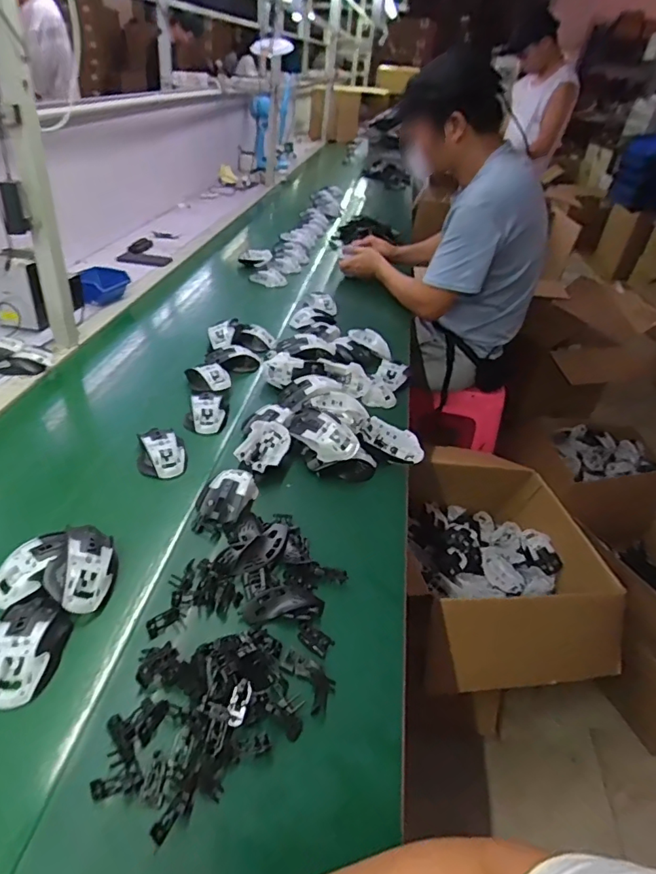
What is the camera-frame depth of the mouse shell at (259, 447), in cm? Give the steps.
Edges: (279, 423), (249, 470)
Real size parallel to the image plane ≈ 9.0 cm
Size in the image = sqrt((279 - 249)^2 + (470 - 423)^2) = 56 px
Focal length ≈ 520 px
Distance = focal length * real size / size in the image = 520 * 9.0 / 56 = 83.6 cm
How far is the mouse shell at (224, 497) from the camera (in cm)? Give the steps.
Edges: (246, 470), (203, 524)
Real size parallel to the image plane ≈ 9.8 cm
Size in the image = sqrt((246 - 203)^2 + (524 - 470)^2) = 69 px
Distance = focal length * real size / size in the image = 520 * 9.8 / 69 = 73.9 cm
